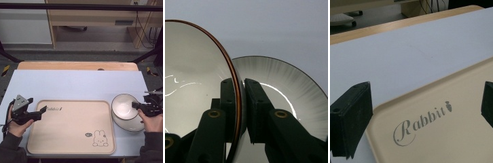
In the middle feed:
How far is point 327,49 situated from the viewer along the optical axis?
229 mm

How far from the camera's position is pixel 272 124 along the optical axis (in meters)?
0.068

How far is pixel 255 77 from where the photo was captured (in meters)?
0.206

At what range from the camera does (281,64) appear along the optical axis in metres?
0.197

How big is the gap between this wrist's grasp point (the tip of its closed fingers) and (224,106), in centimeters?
3.8

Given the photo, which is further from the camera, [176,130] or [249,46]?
[249,46]

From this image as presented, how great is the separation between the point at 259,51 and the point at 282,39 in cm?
4.1

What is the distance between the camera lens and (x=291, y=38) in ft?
0.796

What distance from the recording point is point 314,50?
230 mm

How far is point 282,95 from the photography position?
20.2cm

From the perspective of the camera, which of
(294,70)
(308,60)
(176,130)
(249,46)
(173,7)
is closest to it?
(176,130)

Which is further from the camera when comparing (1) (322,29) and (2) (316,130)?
(1) (322,29)

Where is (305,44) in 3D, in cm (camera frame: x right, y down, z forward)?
(8.8, -5.6, 23.6)

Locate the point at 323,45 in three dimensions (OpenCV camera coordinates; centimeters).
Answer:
(11.1, -5.3, 23.2)

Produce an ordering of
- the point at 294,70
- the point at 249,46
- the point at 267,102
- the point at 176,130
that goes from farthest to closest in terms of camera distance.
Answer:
the point at 249,46
the point at 294,70
the point at 176,130
the point at 267,102

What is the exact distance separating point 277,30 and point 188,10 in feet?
0.635

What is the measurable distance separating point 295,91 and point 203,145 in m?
0.166

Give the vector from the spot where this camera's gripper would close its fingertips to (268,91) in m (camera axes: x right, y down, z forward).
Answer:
(0.036, 0.007, 0.093)

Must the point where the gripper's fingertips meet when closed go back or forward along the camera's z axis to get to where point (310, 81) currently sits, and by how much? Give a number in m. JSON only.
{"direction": "forward", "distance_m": 0.077}

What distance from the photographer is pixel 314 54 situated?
0.748ft

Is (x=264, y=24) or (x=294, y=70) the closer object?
(x=294, y=70)

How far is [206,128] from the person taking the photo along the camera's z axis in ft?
0.193

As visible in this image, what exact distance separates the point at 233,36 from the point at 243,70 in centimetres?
8.3

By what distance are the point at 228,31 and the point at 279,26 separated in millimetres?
87

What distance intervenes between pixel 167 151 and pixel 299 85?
0.175 metres

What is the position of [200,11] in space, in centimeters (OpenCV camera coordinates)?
(-9.5, -14.4, 29.5)

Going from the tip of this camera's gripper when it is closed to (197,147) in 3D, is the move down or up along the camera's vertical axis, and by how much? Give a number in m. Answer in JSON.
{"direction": "down", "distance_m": 0.016}
